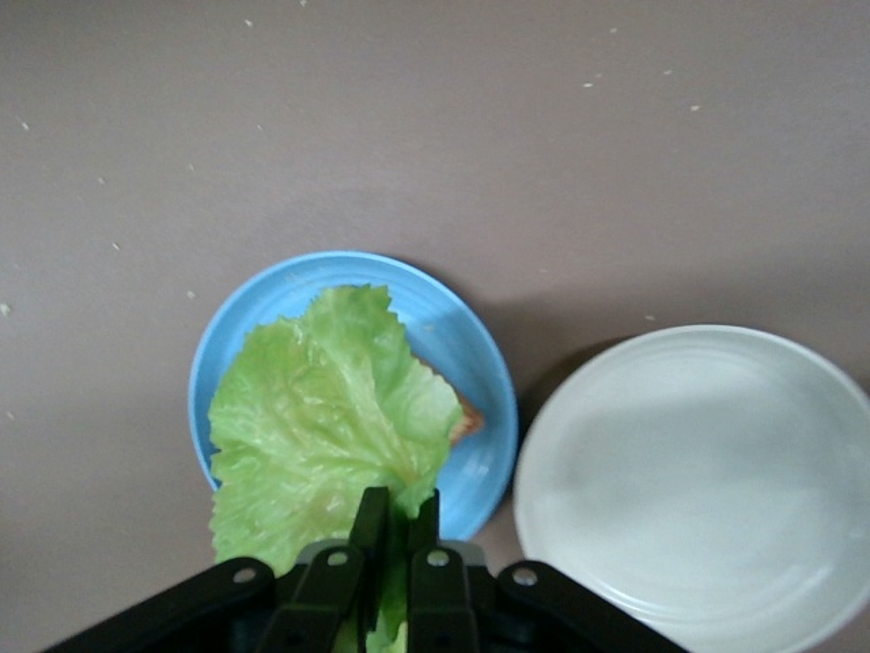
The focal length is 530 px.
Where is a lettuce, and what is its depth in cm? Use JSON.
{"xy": [328, 411], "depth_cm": 16.7}
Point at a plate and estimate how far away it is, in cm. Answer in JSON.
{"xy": [693, 472], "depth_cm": 30.4}
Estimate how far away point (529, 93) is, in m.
0.296
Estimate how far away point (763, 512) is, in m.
0.300
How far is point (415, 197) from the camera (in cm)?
31.3
